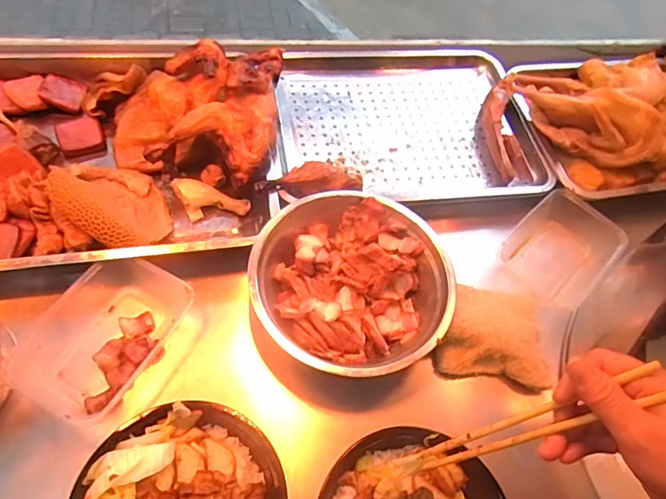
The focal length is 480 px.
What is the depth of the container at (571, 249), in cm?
62.5
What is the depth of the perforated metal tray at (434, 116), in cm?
70.4
